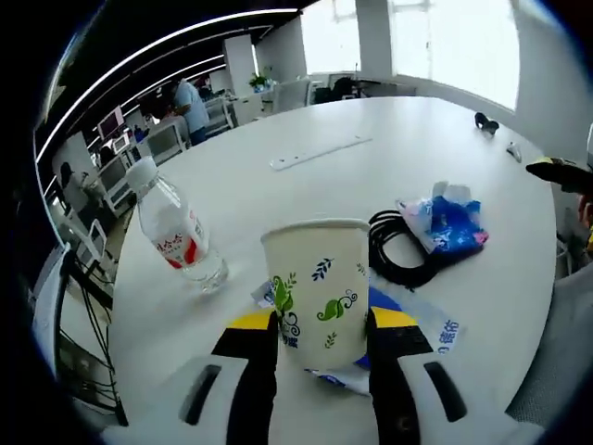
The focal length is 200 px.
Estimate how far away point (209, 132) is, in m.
2.30
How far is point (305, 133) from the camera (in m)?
0.57
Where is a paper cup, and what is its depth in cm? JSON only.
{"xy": [316, 259], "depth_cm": 9.3}
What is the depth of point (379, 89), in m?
1.96
